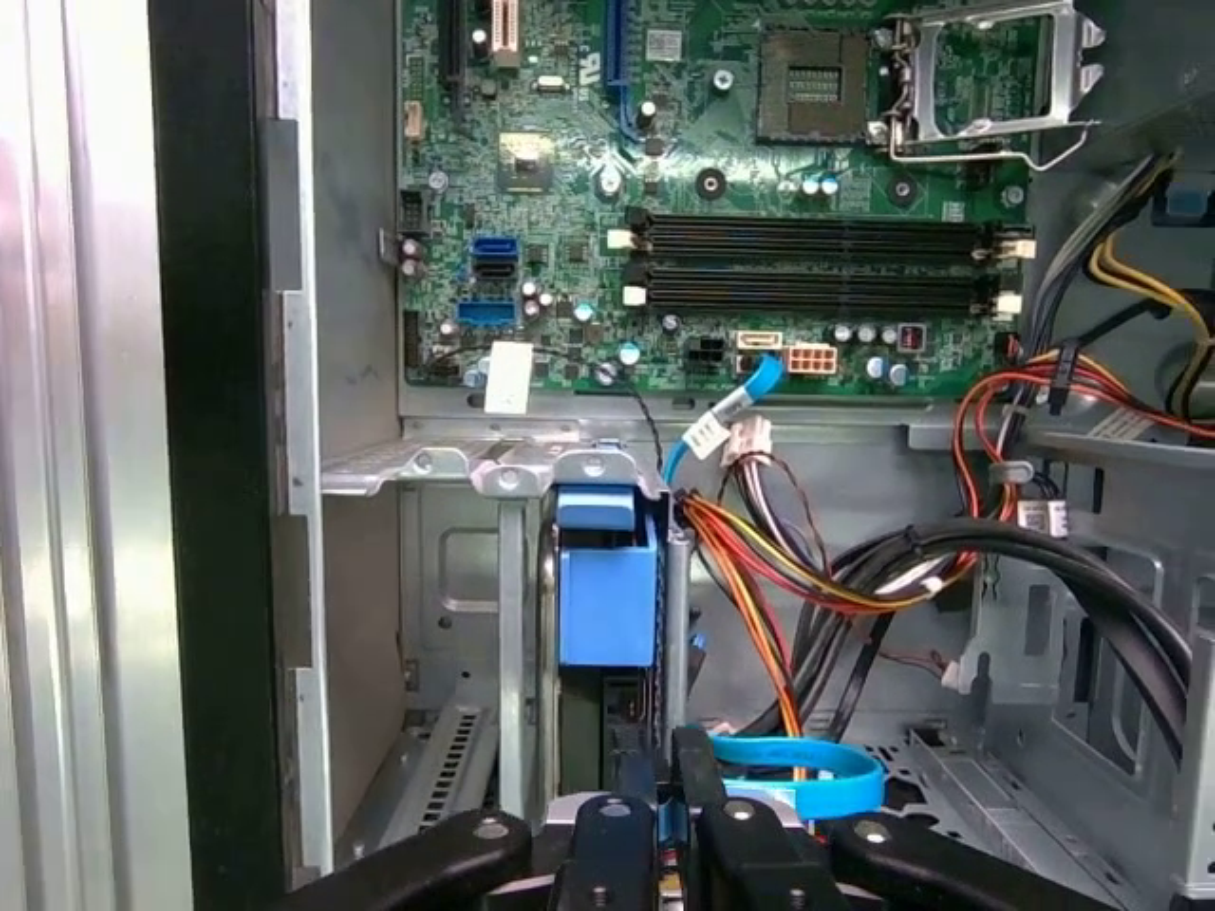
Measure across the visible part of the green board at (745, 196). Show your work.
Real size ~ 23.7 cm
Endpoints: (404, 191), (1023, 201)
Size in the image = sqrt((1023 - 404)**2 + (201 - 191)**2) = 619 px
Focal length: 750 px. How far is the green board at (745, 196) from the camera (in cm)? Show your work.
Distance from the camera = focal length * real size / size in the image = 750 * 23.7 / 619 = 28.7 cm
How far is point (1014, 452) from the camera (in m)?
0.288
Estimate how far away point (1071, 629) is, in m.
0.314
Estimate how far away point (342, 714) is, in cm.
22.5
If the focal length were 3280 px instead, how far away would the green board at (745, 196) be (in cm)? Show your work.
Distance from the camera = focal length * real size / size in the image = 3280 * 23.7 / 619 = 125.6 cm
